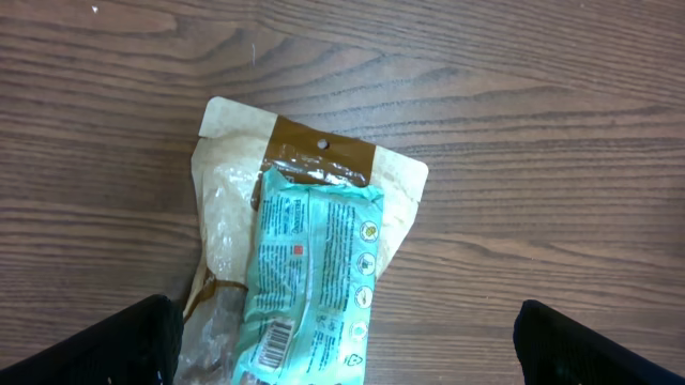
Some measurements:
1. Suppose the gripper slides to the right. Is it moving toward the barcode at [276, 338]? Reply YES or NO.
NO
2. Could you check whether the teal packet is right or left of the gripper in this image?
left
